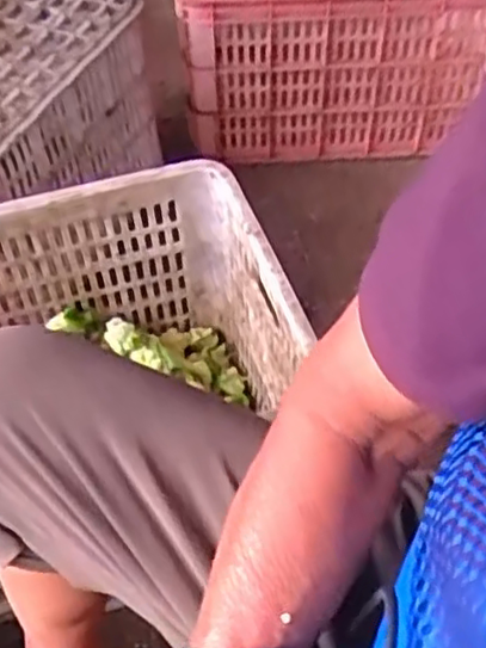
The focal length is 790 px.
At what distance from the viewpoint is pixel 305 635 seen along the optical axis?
34.8cm

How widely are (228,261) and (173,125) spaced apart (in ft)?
1.770

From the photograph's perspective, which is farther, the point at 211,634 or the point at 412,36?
the point at 412,36

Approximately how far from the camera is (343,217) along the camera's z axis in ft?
4.177

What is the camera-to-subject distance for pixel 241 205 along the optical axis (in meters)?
0.826

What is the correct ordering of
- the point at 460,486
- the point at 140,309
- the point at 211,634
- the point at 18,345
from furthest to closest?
the point at 140,309 → the point at 18,345 → the point at 211,634 → the point at 460,486

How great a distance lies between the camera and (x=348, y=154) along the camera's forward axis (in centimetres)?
134.8

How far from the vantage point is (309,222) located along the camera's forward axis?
126.1cm

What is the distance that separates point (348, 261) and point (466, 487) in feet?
3.049

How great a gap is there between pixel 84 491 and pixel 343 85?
0.975m

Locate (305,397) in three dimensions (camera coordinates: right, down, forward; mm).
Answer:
(29, 35, 372)

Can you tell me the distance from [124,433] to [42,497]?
0.197ft

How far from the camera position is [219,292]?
103.7 cm

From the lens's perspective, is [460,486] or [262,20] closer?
[460,486]

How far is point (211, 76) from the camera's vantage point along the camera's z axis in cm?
126.0

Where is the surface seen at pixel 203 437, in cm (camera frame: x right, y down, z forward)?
(-2.3, 6.6, 45.4)

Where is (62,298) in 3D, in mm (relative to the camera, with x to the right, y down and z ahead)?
(-221, -30, 978)

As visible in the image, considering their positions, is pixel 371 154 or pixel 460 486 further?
pixel 371 154

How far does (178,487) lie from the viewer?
17.43 inches

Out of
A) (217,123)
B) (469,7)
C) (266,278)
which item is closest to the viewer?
(266,278)

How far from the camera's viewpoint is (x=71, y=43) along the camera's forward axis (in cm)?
106.7

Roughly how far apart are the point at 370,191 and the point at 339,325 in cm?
95.6

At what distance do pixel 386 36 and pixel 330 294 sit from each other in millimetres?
382
